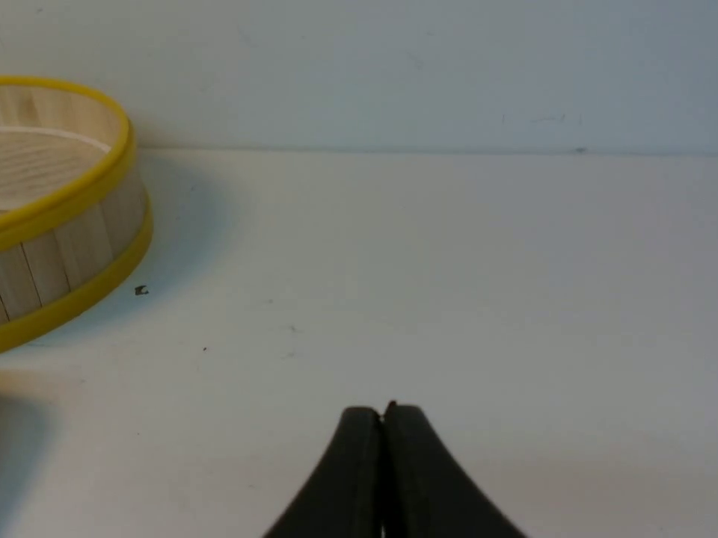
Prompt: Does point (383, 232) appear closer to the camera than point (11, 239) in this picture? (yes/no)
Response: No.

Prompt: Which one is closer up, point (145, 427) or point (195, 99)?
Response: Point (145, 427).

Prompt: What's the distance to point (75, 151) from the camera position? A rough figure will do.
Response: Approx. 51 cm.

Prompt: Estimate the camera's range to point (707, 513). A rough figure will do.
Response: Approx. 28 cm.

